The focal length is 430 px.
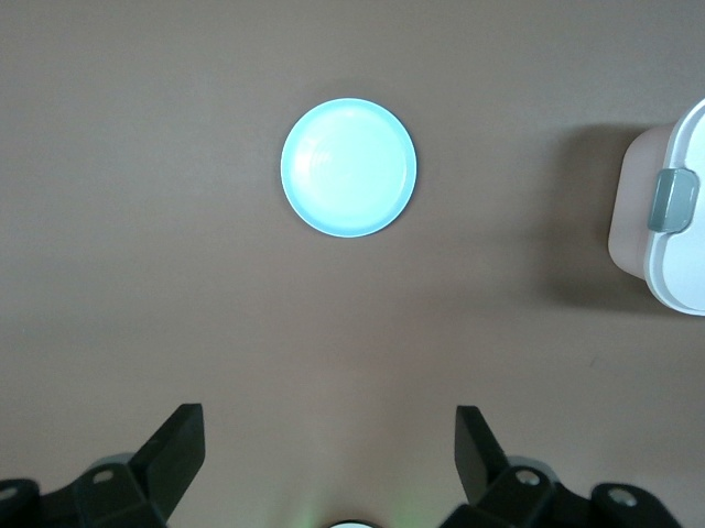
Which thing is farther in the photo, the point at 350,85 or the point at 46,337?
the point at 46,337

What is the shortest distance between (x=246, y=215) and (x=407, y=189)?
0.232 meters

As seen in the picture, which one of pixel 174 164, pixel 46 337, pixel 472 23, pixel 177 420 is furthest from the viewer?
pixel 46 337

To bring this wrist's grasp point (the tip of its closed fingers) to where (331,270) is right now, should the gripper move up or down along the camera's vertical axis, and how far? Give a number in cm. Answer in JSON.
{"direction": "up", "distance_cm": 6.0}

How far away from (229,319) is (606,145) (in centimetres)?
58.9

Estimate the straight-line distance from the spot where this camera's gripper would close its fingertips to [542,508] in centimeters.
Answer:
8.7

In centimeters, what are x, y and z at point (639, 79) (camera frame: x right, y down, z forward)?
(37.4, -25.0, 55.8)

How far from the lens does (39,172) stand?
0.618 metres

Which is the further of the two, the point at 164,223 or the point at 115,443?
the point at 115,443

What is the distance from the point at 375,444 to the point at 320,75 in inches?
21.87

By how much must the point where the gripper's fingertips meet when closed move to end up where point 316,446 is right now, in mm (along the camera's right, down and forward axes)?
(-52, 220, 513)

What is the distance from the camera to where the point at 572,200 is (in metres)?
0.591

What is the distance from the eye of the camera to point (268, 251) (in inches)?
24.56

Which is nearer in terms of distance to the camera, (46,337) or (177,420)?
(177,420)

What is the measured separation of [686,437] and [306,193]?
68.0cm

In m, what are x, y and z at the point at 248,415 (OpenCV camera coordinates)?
(-0.170, 0.232, 0.673)

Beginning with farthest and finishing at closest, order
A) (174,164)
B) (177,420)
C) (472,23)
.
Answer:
(174,164), (472,23), (177,420)

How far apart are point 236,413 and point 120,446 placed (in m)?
0.208

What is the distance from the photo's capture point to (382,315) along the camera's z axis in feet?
2.078

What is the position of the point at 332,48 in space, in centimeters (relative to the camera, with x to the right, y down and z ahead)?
(-3.2, -29.5, 57.0)

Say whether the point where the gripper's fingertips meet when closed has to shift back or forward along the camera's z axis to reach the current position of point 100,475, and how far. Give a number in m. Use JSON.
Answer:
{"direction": "back", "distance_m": 0.061}

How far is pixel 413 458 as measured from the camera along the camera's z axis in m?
0.673

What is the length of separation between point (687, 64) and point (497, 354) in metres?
0.460

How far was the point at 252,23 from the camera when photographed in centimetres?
56.8

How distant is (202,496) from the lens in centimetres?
70.5

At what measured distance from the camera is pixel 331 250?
619 millimetres

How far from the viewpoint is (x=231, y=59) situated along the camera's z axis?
22.75 inches
